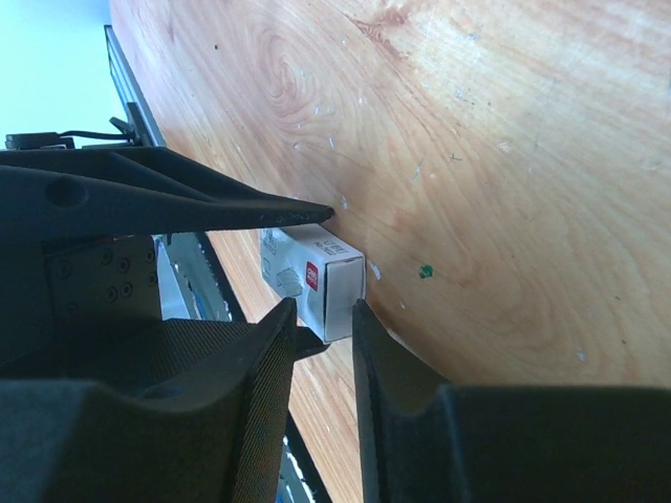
1. Now find how far the point at (438, 234) is from the point at (461, 374).
[A] 72 mm [B] 37 mm
[B] 37 mm
2. Need the closer of the point at (438, 234) and the point at (81, 299) to the camera.
[A] the point at (438, 234) [B] the point at (81, 299)
[A] the point at (438, 234)
3. Which is more close to camera, the point at (143, 277) or the point at (461, 374)?
[A] the point at (143, 277) [B] the point at (461, 374)
[B] the point at (461, 374)
4. Length of the straight line joining the point at (255, 416) and the point at (81, 299)?
[A] 71 mm [B] 106 mm
[B] 106 mm
5. How far does the point at (463, 154) lie from the point of view of this shot?
[A] 171 mm [B] 103 mm [C] 283 mm [D] 468 mm
[B] 103 mm
6. Tell me the distance from the viewpoint to the point at (490, 343).
[A] 18 mm [B] 59 mm [C] 32 mm [D] 107 mm
[D] 107 mm
7. Can you tell how far the point at (255, 416) is from the camera?
[A] 175 mm [B] 83 mm
[B] 83 mm
